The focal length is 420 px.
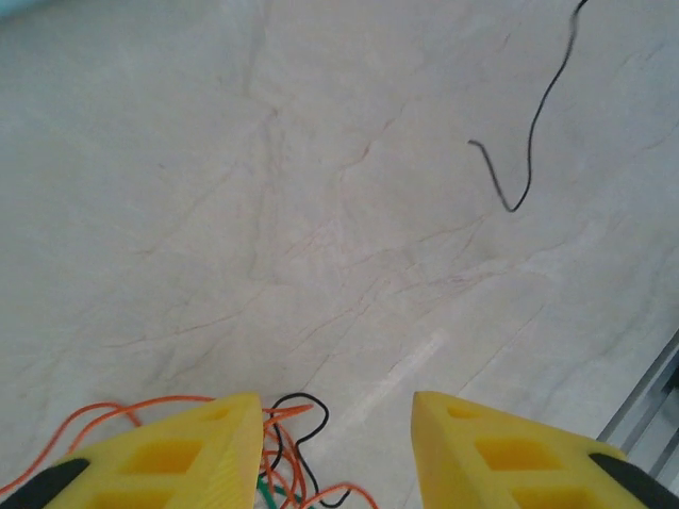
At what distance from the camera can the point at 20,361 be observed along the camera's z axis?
0.169 metres

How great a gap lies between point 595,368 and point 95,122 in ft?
1.066

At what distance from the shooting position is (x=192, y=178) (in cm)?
20.1

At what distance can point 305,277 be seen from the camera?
8.49 inches

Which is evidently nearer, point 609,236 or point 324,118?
point 324,118

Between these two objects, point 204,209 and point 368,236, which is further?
point 368,236

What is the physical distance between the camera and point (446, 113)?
10.16 inches

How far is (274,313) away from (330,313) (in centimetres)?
3.0

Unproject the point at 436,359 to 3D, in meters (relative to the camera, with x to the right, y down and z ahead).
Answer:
(0.055, 0.059, 0.236)

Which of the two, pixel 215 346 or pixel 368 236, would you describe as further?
pixel 368 236

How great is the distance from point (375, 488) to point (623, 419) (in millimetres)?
183

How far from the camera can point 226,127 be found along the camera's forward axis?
0.689ft

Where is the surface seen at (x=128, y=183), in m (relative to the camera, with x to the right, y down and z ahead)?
(-0.098, -0.033, 0.191)

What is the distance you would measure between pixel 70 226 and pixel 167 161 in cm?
5.1

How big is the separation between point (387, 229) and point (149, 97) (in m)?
0.138

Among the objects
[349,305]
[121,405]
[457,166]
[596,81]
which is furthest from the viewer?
[596,81]

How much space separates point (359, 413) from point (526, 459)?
0.156m

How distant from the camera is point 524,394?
254 millimetres

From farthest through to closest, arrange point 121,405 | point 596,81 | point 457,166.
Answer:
1. point 596,81
2. point 457,166
3. point 121,405

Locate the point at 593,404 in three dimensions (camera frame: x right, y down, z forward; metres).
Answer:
(0.166, 0.098, 0.272)

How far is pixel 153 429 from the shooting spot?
0.072 m

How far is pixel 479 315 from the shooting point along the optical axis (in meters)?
0.249

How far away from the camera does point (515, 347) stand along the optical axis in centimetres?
25.6
